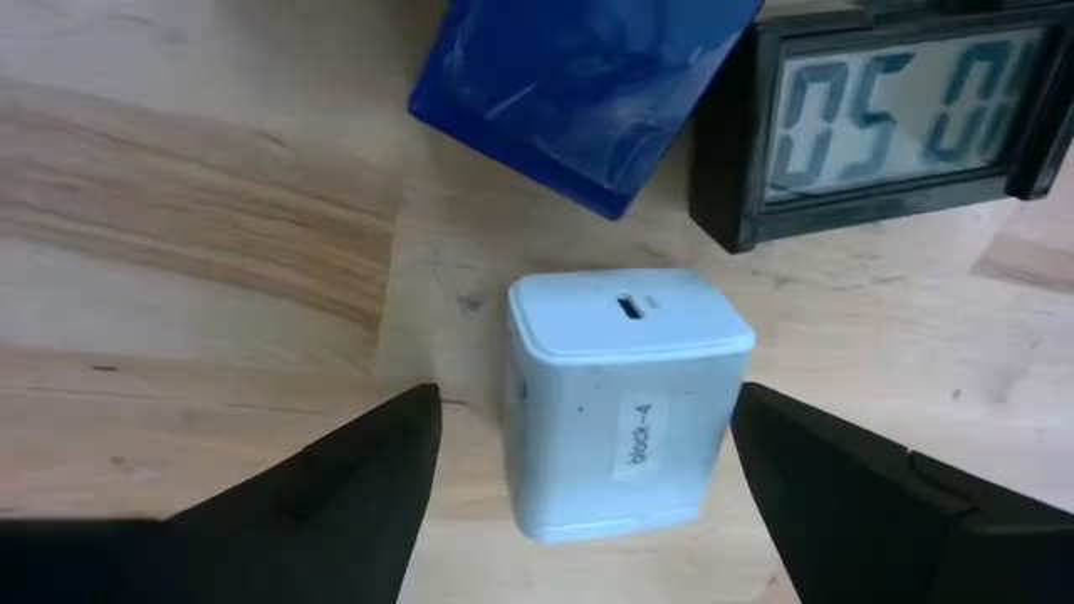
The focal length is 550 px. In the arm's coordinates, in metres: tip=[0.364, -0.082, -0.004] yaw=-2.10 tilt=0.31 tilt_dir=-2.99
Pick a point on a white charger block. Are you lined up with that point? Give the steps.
White charger block: at (631, 338)
Spot straight below the gripper: (592, 401)
Gap right in the image ≈ 0.000 m
Gap up in the image ≈ 0.027 m
Image right, in the arm's axes = (cos(yaw), sin(yaw)) = (cos(-2.10), sin(-2.10)) = (-0.505, -0.863)
Image up, in the arm's axes = (-sin(yaw), cos(yaw)) = (0.863, -0.505)
Move = gap right × image right + gap up × image up = 0.000 × (-0.505, -0.863) + 0.027 × (0.863, -0.505) = (0.023, -0.014) m
Target = tip + move = (0.364, -0.082) + (0.023, -0.014) = (0.387, -0.096) m
Distance to move = √(0.023² + (-0.014)²) = 0.027 m
Lined up (within 0.02 m)? 0.027 ≥ 0.02, so no
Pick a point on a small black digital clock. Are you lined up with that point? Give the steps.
Small black digital clock: at (885, 111)
Spot straight below the gripper: (592, 401)
Gap right in the image ≈ 0.042 m
Gap up in the image ≈ 0.056 m
Image right, in the arm's axes = (cos(yaw), sin(yaw)) = (cos(-2.10), sin(-2.10)) = (-0.505, -0.863)
Image up, in the arm's axes = (-sin(yaw), cos(yaw)) = (0.863, -0.505)
Move = gap right × image right + gap up × image up = 0.042 × (-0.505, -0.863) + 0.056 × (0.863, -0.505) = (0.027, -0.065) m
Target = tip + move = (0.364, -0.082) + (0.027, -0.065) = (0.391, -0.147) m
Distance to move = √(0.027² + (-0.065)²) = 0.070 m
Lined up (within 0.02 m)? 0.070 ≥ 0.02, so no
